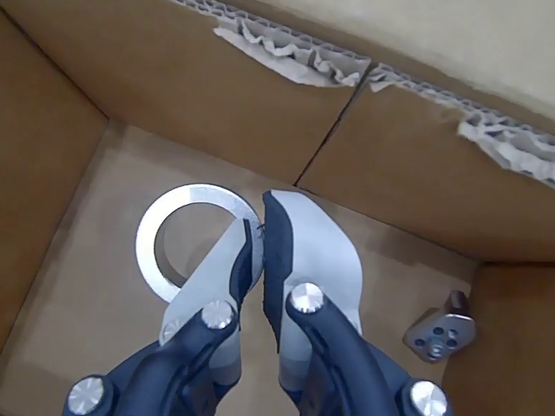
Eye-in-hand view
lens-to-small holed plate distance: 218 millimeters
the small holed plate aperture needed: 31 millimeters
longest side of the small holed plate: 46 millimeters
